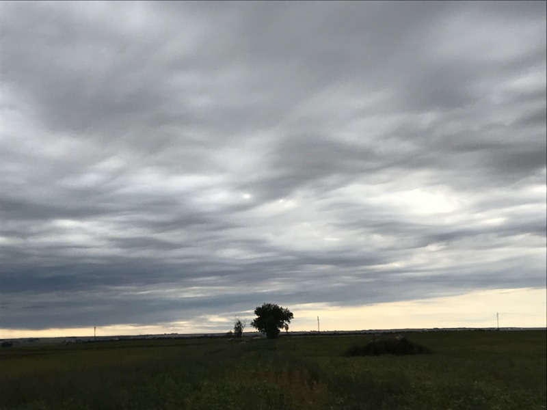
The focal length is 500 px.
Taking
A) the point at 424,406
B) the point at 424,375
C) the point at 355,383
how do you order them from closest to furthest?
the point at 424,406
the point at 355,383
the point at 424,375

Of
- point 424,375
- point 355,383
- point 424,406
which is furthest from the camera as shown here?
point 424,375

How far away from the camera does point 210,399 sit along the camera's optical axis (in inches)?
872

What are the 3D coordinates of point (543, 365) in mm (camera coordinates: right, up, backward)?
(24800, -14705, -45688)

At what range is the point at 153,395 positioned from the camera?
22359mm

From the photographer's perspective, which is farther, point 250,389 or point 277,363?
point 277,363

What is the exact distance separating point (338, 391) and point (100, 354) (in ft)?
127

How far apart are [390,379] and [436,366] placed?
1620 cm

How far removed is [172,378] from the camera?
27.3 metres

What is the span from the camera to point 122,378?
25.1m

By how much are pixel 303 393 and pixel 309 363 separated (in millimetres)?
10194

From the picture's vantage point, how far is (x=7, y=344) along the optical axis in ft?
65.8

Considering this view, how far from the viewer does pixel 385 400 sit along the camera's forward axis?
76.5ft

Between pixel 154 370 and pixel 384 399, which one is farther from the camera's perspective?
pixel 154 370

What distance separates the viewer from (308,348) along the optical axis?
240 feet

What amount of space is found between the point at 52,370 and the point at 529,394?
25.1 meters

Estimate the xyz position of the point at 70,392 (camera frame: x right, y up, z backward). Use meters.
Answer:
(-8.57, -7.91, -20.98)

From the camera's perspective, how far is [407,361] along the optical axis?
4881cm

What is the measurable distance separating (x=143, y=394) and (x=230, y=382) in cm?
510

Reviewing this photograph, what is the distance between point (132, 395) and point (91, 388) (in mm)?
1785

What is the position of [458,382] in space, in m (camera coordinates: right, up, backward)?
(10.87, -10.43, -29.28)

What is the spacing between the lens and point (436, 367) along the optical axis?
40.3m

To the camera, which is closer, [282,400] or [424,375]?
[282,400]
